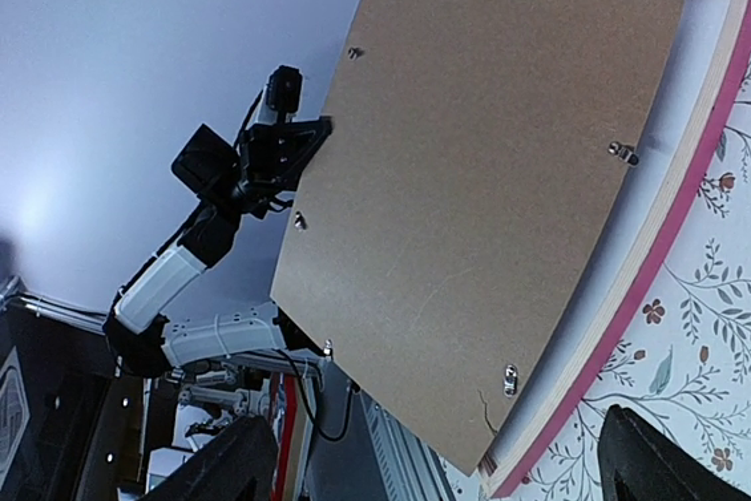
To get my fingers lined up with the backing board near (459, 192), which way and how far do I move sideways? Maybe 23mm to the right.
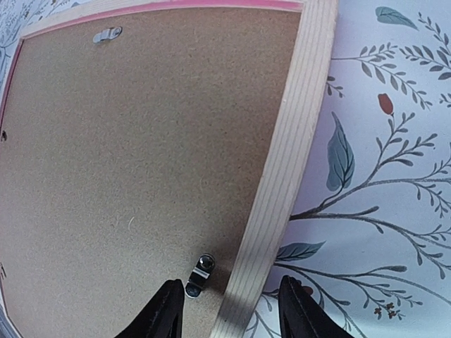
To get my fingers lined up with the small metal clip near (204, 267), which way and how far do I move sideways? Maybe 12mm to the left.
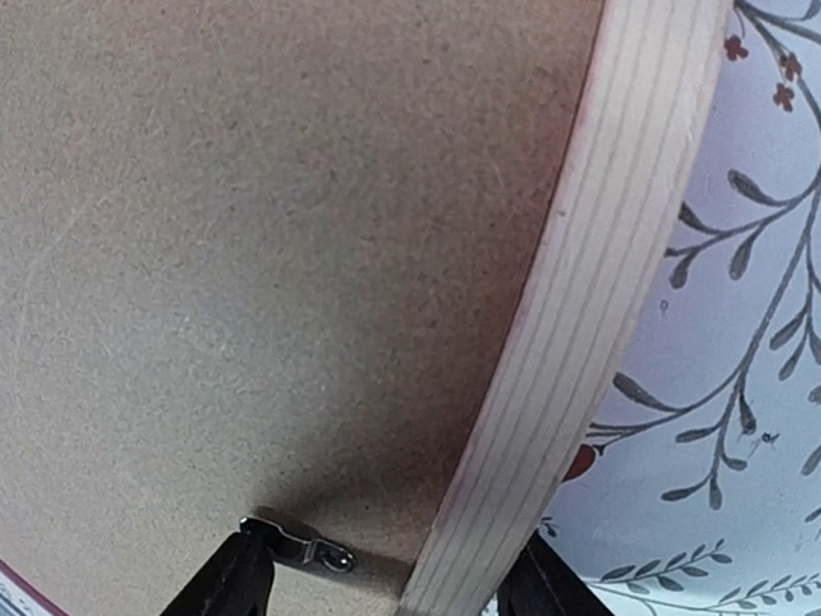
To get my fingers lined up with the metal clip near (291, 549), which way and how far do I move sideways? Maybe 19mm to the left.
